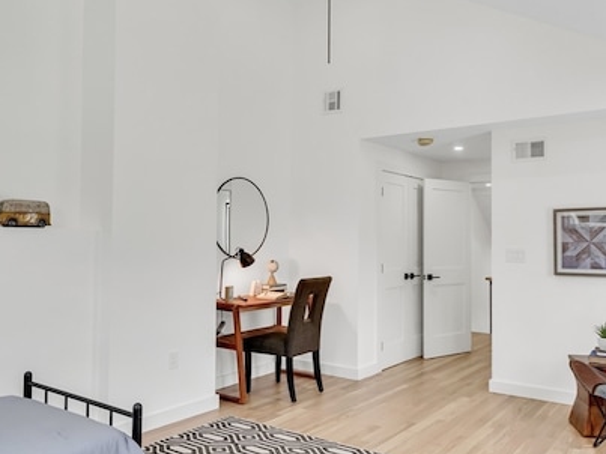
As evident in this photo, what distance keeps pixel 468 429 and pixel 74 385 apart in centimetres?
266

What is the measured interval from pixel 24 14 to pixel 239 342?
106 inches

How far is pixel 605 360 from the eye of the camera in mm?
3648

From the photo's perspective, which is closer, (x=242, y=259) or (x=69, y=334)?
(x=69, y=334)

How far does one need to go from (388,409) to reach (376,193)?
218cm

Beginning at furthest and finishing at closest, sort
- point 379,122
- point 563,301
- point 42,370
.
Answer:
1. point 379,122
2. point 563,301
3. point 42,370

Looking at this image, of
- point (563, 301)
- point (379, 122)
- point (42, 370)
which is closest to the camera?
point (42, 370)

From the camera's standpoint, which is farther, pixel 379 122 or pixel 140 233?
pixel 379 122

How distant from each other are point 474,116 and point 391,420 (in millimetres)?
2582

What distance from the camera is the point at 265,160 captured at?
17.8 feet

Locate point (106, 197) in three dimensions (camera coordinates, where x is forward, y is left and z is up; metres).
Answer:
(3.71, 1.28, 0.19)

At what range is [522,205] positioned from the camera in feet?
14.7

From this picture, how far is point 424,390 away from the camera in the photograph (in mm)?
4736

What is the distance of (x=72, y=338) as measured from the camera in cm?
363

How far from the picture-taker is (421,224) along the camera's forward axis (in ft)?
20.4

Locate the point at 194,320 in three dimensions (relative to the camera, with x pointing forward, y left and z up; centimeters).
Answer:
(419, 81, -71)

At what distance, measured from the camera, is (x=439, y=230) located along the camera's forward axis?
607cm

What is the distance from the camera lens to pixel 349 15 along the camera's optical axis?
5377 mm

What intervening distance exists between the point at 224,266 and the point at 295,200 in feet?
3.66

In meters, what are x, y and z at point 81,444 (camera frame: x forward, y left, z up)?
(2.17, 0.85, -0.84)

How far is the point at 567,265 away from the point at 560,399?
1086 mm

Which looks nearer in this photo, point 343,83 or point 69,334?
point 69,334

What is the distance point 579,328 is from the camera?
4173 mm
